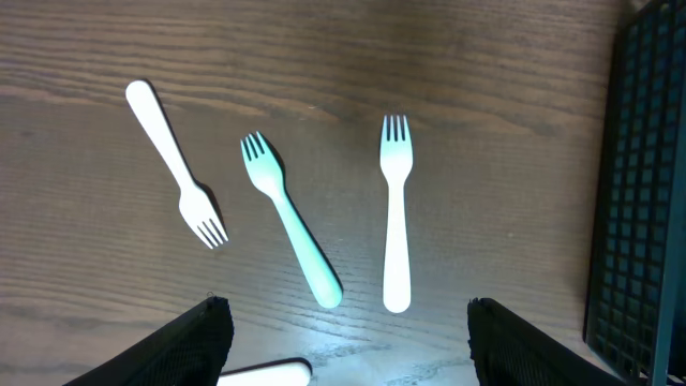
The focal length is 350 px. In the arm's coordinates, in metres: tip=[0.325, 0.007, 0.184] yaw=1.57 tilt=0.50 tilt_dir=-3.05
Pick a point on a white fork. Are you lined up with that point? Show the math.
White fork: at (397, 143)
Where the gripper would land: (357, 244)
Gap right in the image ≈ 0.031 m
Gap up in the image ≈ 0.082 m
Image right, in the arm's axes = (cos(yaw), sin(yaw)) = (cos(1.57), sin(1.57)) = (0.001, 1.000)
Image up, in the arm's axes = (-sin(yaw), cos(yaw)) = (-1.000, 0.001)
Move = gap right × image right + gap up × image up = 0.031 × (0.001, 1.000) + 0.082 × (-1.000, 0.001) = (-0.082, 0.031) m
Goal = tip + move = (0.325, 0.007) + (-0.082, 0.031) = (0.243, 0.038) m
Distance to move = √((-0.082)² + 0.031²) = 0.088 m
Lined up (within 0.02 m)? 0.088 ≥ 0.02, so no
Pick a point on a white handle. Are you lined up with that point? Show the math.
White handle: at (146, 107)
Where the gripper would land: (357, 244)
Gap right in the image ≈ -0.183 m
Gap up in the image ≈ 0.115 m
Image right, in the arm's axes = (cos(yaw), sin(yaw)) = (cos(1.57), sin(1.57)) = (0.001, 1.000)
Image up, in the arm's axes = (-sin(yaw), cos(yaw)) = (-1.000, 0.001)
Move = gap right × image right + gap up × image up = -0.183 × (0.001, 1.000) + 0.115 × (-1.000, 0.001) = (-0.115, -0.183) m
Goal = tip + move = (0.325, 0.007) + (-0.115, -0.183) = (0.210, -0.176) m
Distance to move = √((-0.115)² + (-0.183)²) = 0.216 m
Lined up (within 0.02 m)? 0.216 ≥ 0.02, so no
